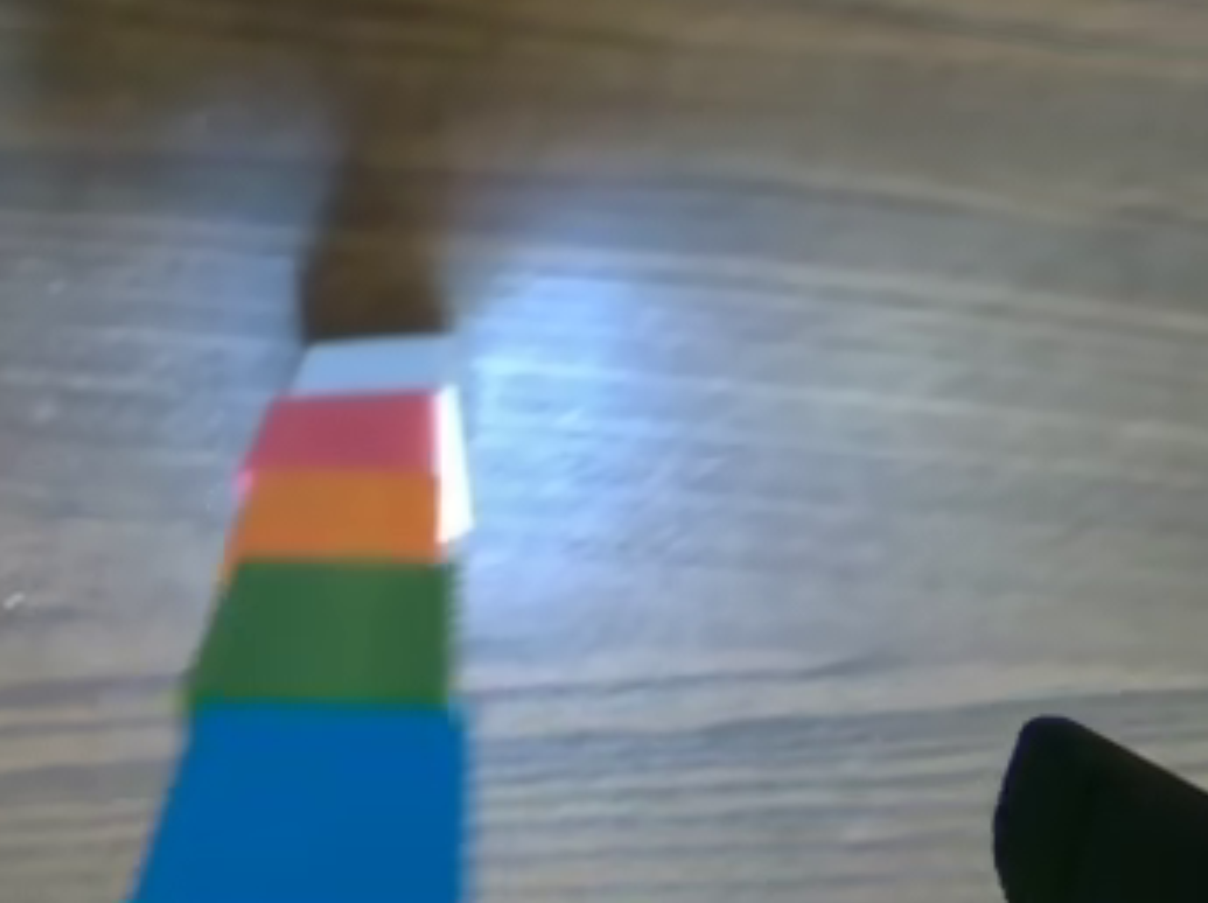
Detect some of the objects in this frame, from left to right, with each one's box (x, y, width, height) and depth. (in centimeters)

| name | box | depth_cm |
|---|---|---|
| green block | [186, 560, 269, 147] | 12.6 |
| orange block | [224, 469, 217, 105] | 14.5 |
| pink block | [245, 392, 196, 84] | 16.4 |
| white block | [287, 336, 172, 60] | 19.3 |

